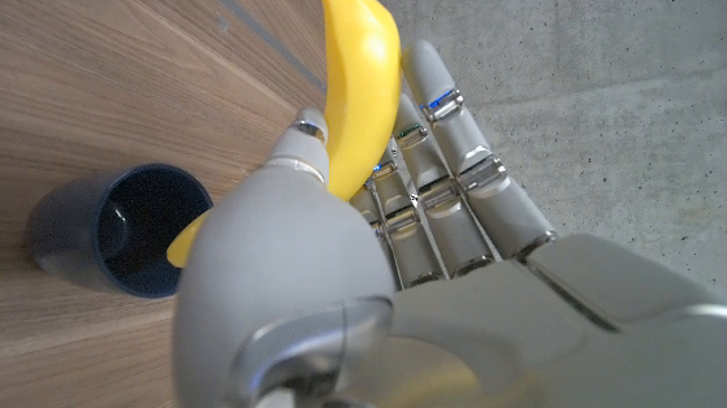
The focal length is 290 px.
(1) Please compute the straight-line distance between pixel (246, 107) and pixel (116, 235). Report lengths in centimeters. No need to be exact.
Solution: 22 cm
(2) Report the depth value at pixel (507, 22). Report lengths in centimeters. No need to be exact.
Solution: 87 cm
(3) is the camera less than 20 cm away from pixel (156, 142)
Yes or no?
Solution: no
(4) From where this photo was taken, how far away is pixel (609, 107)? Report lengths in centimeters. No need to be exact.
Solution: 75 cm
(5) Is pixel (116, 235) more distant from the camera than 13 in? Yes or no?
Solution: no
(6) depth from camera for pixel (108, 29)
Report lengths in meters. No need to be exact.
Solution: 0.25 m
